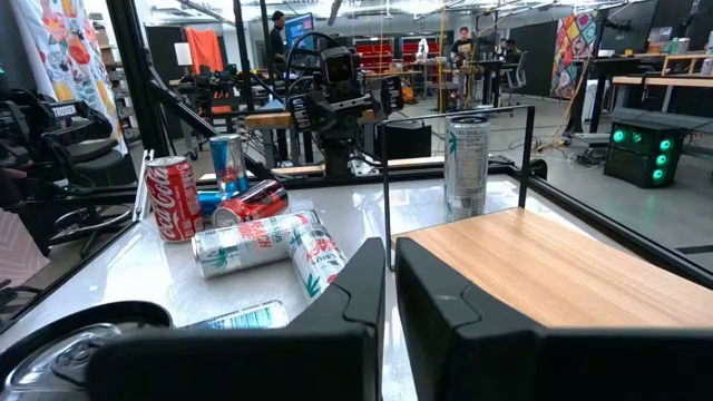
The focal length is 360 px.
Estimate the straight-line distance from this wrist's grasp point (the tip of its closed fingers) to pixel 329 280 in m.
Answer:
0.232

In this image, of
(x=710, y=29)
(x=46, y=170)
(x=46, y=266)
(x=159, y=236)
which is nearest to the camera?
(x=46, y=266)

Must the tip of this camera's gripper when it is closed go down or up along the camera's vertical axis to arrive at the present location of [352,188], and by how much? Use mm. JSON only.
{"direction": "up", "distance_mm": 43}

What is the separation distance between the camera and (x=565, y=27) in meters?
3.836

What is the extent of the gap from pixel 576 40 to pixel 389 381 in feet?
14.923

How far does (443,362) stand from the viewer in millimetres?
68

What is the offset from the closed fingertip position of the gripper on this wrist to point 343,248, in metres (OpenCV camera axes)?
(-0.025, 0.047, 0.383)

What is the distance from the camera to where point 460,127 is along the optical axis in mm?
493

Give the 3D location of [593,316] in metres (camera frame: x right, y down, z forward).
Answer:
(0.181, 0.088, 0.271)

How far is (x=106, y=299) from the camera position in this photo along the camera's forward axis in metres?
0.417

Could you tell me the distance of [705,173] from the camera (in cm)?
300.7

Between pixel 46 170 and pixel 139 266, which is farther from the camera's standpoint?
pixel 46 170

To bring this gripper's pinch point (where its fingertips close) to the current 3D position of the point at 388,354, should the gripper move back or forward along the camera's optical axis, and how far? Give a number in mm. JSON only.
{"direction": "forward", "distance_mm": 202}

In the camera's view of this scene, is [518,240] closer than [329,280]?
No

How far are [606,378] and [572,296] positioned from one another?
30.7 centimetres

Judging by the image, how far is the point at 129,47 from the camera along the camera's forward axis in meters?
0.642

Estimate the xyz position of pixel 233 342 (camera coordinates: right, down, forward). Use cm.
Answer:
(-1.2, 1.4, 3.5)

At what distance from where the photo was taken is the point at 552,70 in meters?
4.066

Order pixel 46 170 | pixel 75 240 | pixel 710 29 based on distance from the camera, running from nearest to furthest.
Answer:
pixel 75 240, pixel 46 170, pixel 710 29

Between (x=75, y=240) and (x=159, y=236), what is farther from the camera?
(x=75, y=240)

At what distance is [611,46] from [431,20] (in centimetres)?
185.2

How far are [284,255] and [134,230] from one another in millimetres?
318

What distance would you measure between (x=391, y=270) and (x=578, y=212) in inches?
13.09

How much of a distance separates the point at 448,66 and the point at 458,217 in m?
4.070

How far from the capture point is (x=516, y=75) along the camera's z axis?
4.069m

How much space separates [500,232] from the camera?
1.345ft

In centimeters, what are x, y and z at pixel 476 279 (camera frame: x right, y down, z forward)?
(11.2, 7.1, 33.0)
